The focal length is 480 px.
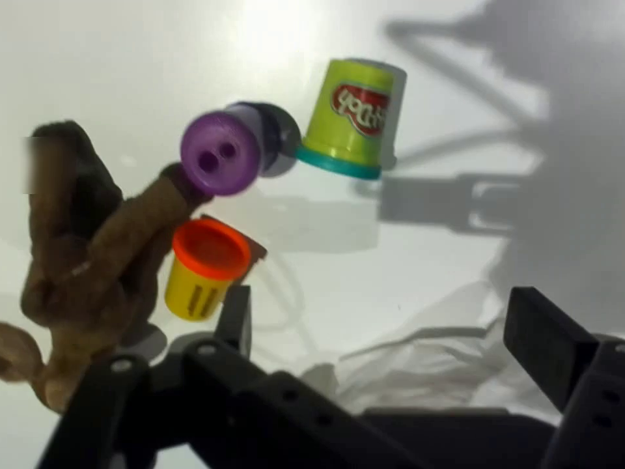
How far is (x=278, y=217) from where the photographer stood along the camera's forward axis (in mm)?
331

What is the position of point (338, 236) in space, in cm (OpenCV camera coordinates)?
(1.7, 0.1, 32.9)

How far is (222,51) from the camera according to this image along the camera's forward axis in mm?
294

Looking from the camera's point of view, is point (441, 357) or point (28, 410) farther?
point (28, 410)

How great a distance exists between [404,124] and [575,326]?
0.19 meters

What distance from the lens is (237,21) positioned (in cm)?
28.5

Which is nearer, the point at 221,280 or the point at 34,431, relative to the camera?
the point at 221,280

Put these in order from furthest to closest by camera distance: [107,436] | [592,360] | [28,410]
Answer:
[28,410], [592,360], [107,436]

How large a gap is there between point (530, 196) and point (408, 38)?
12.0 centimetres

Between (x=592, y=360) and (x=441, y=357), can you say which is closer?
(x=592, y=360)

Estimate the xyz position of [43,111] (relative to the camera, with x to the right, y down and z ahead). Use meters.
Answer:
(-0.190, -0.087, 0.329)

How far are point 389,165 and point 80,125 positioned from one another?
216 mm

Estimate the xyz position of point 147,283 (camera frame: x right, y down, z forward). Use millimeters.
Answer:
(-127, 37, 361)

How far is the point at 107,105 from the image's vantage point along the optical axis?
32.0cm

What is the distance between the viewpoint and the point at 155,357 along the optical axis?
399 millimetres

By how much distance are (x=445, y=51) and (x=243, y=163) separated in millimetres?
131

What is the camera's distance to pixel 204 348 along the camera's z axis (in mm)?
113

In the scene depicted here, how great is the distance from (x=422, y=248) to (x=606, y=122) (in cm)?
12.5

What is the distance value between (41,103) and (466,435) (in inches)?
13.67

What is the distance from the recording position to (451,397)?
0.33m

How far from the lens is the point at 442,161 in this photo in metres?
0.30

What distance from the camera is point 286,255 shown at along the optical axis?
1.121 ft

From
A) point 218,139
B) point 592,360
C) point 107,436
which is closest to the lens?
point 107,436
